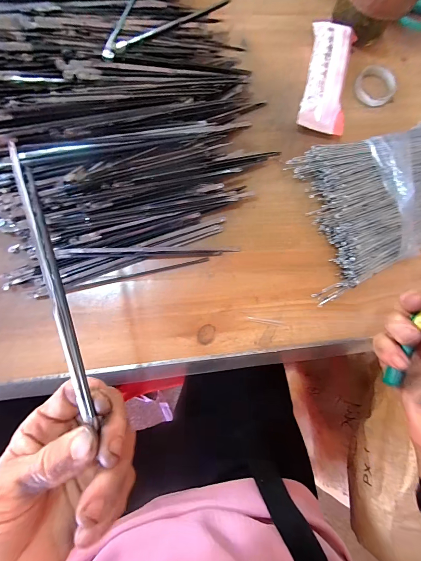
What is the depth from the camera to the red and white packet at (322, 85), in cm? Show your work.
Opposite edges: (337, 23), (318, 132)
Physical size across the line of sight ≈ 12.5 cm
Size in pixels = √((337 - 318)² + (132 - 23)²) = 111 px
Focal length ≈ 270 px
Depth = focal length · physical size / size in pixels = 270 · 12.5 / 111 = 30.4 cm
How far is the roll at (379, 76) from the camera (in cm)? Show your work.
Opposite edges: (354, 86), (396, 86)
Physical size across the line of sight ≈ 5.1 cm
Size in pixels = 396 - 354 = 42 px
Depth = focal length · physical size / size in pixels = 270 · 5.1 / 42 = 32.8 cm
